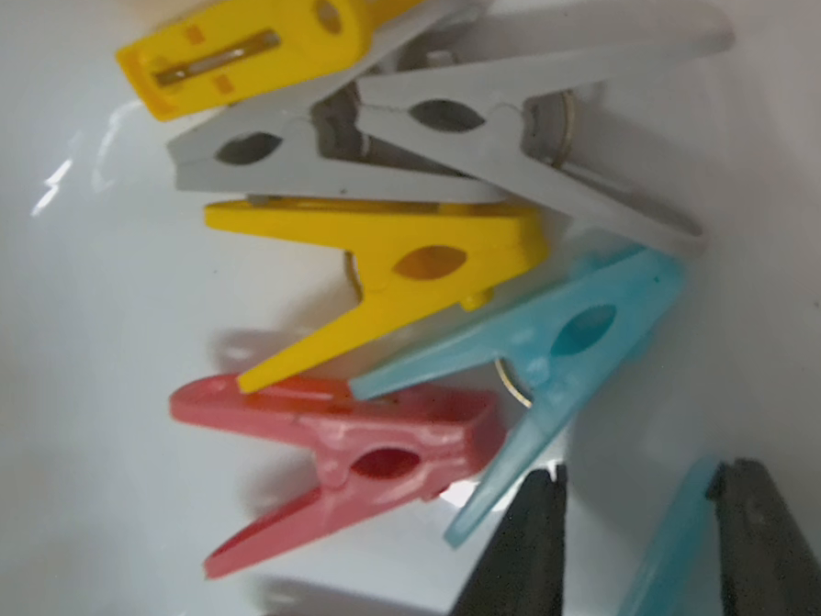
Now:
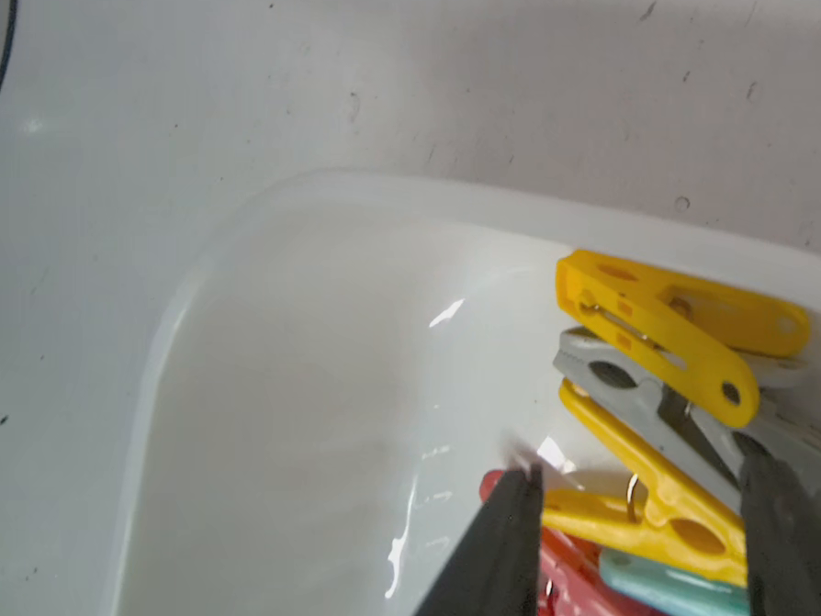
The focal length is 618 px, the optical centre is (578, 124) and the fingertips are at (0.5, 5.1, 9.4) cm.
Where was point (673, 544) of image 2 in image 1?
[408, 292]
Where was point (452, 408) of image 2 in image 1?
[125, 348]
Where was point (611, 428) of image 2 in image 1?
[285, 210]
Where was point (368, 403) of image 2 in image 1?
out of view
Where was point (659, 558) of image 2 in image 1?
[401, 320]
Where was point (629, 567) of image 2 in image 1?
[379, 361]
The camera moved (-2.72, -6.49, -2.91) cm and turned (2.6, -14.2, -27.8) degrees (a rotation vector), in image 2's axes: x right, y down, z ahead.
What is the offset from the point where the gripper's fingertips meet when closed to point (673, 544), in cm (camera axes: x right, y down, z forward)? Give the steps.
Same point in image 1: (408, 292)
Lens distortion: small
With the camera's turn undone = (408, 292) rotated by (-2.6, 14.2, 27.8) degrees = (497, 253)
Shift in y = 253 - 544 = -291 px
Pixels from centre = 253 - 124 = 129 px
Depth = (focal length × move down - pixels from centre × move ahead) / shift = (618 × (-6.49) - 129 × (-2.91)) / (-291) = (-4010.82 - (-375.39)) / (-291) = -3635.43 / (-291) = 12.5 cm
Right of the camera ≈ 1.9 cm
Down from the camera ≈ 7.9 cm
From the fingertips = (right, down, depth) - fingertips = (1.9, 7.9, 12.5) - (0.5, 5.1, 9.4) = (1.4, 2.8, 3.1) cm
Would closing now pinch that exact spot? no
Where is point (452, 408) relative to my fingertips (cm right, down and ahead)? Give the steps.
Same point in image 1: (125, 348)
Lens distortion: small
With the camera's turn undone = (125, 348) rotated by (-2.6, 14.2, 27.8) degrees = (272, 171)
Shift in y = 171 - 408 = -237 px
Pixels from centre = 171 - 124 = 47 px
Depth = (focal length × move down - pixels from centre × move ahead) / shift = (618 × (-6.49) - 47 × (-2.91)) / (-237) = (-4010.82 - (-136.77)) / (-237) = -3874.05 / (-237) = 16.3 cm
Right of the camera ≈ -3.4 cm
Down from the camera ≈ 7.0 cm
From the fingertips = (right, down, depth) - fingertips = (-3.4, 7.0, 16.3) - (0.5, 5.1, 9.4) = (-3.9, 1.9, 6.9) cm
Would closing now pinch that exact spot? no
